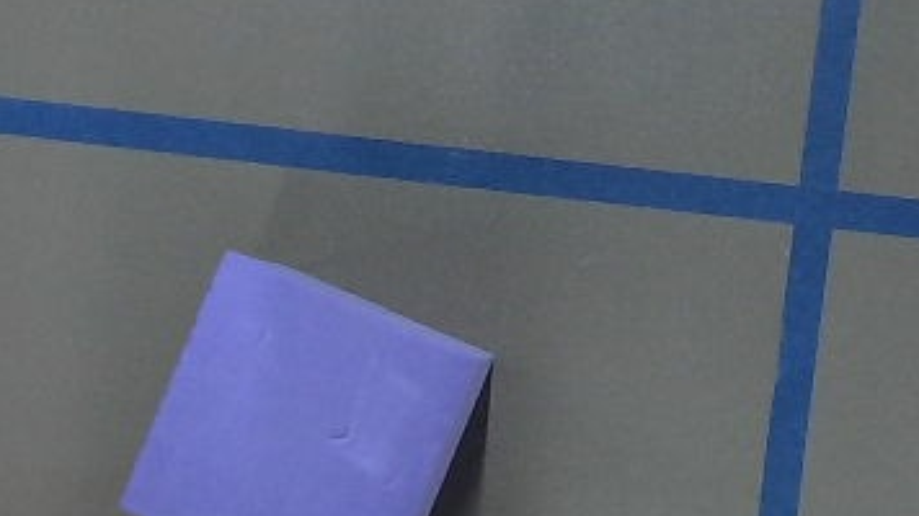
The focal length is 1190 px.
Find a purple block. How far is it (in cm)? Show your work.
Location: (316, 408)
Edge pixels: (174, 375), (437, 489)
Size in pixels = sqrt((437 - 174)^2 + (489 - 375)^2) = 287 px
True size ≈ 6.2 cm
Depth = focal length * true size / size in pixels = 1190 * 6.2 / 287 = 25.7 cm
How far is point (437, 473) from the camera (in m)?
0.258
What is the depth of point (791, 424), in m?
0.311
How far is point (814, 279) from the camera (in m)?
0.311
